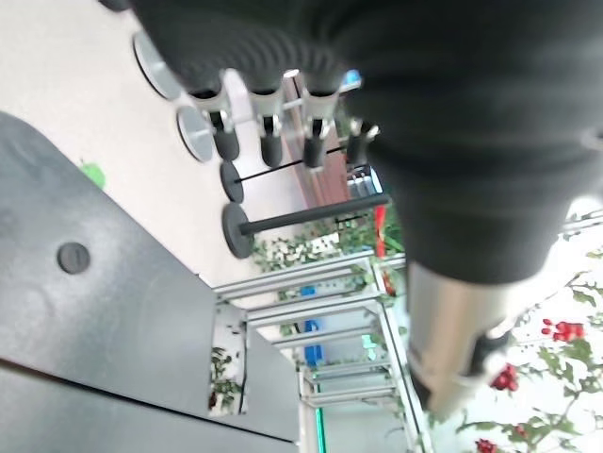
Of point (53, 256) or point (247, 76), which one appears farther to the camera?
point (53, 256)

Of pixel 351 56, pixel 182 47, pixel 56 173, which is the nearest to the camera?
pixel 351 56

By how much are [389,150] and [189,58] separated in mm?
71

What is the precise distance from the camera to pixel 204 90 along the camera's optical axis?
0.120 meters

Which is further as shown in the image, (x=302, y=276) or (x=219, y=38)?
(x=302, y=276)

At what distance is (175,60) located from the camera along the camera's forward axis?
0.095 m

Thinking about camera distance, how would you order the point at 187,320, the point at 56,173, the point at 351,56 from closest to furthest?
the point at 351,56 < the point at 56,173 < the point at 187,320

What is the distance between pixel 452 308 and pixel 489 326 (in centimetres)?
1.4

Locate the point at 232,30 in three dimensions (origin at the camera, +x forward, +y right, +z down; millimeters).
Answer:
(79, -20, -57)

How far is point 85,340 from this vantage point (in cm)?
20.5

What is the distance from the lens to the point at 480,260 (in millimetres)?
70

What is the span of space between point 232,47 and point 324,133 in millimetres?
86

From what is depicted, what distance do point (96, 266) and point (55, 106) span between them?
77.2cm

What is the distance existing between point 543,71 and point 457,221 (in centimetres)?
3.0

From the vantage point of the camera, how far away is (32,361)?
0.173m

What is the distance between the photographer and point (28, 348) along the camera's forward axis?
173 mm

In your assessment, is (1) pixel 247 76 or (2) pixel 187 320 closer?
(1) pixel 247 76

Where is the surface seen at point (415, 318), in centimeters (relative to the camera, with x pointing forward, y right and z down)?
(9.5, 3.5, 2.4)

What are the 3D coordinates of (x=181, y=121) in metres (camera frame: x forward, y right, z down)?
(1.288, -0.553, -0.537)

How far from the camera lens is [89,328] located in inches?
8.29

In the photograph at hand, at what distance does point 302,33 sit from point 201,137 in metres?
1.517

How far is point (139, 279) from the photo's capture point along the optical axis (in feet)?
0.879

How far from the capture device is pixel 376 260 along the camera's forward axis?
1031 millimetres
